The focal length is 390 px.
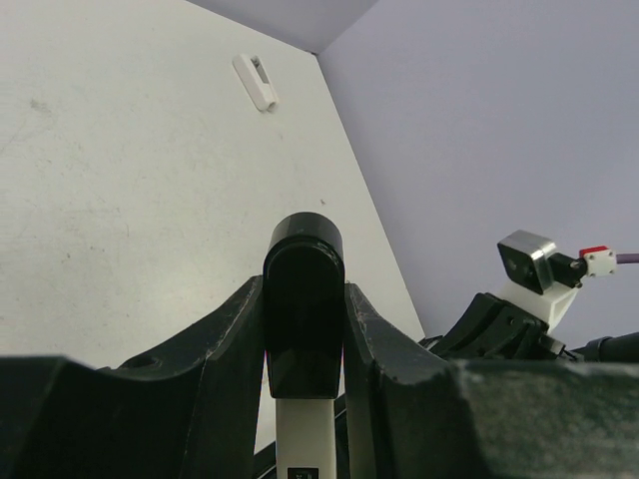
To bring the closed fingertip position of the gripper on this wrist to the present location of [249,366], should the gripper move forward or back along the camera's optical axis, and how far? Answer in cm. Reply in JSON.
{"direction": "back", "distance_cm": 7.9}

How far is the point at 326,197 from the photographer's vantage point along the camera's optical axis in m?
0.76

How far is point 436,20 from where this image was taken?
2.587 feet

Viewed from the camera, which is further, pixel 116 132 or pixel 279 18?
pixel 279 18

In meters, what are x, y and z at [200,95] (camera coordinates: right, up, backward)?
(-0.181, 0.230, -0.603)

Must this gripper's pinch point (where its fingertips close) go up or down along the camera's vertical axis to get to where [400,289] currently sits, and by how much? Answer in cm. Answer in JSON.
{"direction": "down", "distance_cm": 8.0}

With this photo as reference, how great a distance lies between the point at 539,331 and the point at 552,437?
296 millimetres

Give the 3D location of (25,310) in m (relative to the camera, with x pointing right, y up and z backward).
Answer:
(-0.260, -0.060, -0.346)

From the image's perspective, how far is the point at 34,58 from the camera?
434 mm

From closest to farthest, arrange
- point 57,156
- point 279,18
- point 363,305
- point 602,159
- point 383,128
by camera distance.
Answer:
point 363,305
point 57,156
point 602,159
point 279,18
point 383,128

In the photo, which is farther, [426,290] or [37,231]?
[426,290]

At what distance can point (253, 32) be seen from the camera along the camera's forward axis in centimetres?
77.6

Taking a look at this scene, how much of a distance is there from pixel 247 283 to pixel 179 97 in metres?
0.53

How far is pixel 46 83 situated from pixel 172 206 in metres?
0.19

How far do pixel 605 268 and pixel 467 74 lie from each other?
2.003 feet

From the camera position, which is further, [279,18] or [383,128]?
[383,128]

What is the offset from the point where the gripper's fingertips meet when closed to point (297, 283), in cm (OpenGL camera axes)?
(-0.2, 0.4, 2.4)

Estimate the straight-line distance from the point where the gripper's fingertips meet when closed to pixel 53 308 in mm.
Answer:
324

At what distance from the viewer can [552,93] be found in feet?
2.25

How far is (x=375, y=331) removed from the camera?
0.10 m

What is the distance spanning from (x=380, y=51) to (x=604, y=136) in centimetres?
47.5

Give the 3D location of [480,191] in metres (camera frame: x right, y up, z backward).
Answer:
(0.324, 0.105, -0.777)

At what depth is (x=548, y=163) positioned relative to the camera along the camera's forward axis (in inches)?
27.58

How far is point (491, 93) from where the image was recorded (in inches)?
29.28

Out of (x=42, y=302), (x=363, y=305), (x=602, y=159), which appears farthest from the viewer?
(x=602, y=159)

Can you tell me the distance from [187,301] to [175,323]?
31 millimetres

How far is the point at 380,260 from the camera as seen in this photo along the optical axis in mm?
814
